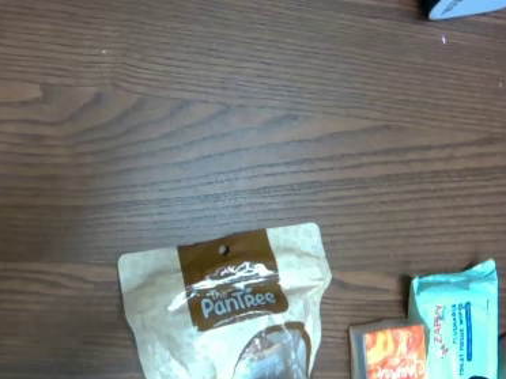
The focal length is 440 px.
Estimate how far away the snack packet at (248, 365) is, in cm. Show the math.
True size ≈ 12.7 cm
Opposite edges: (146, 378), (314, 357)
Size in the image = √((314 - 146)² + (378 - 357)²) = 169 px
Distance from the camera = focal length × true size / size in the image = 440 × 12.7 / 169 = 33.1 cm
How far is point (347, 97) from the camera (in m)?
0.346
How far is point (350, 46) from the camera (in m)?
0.344
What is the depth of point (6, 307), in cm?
30.3
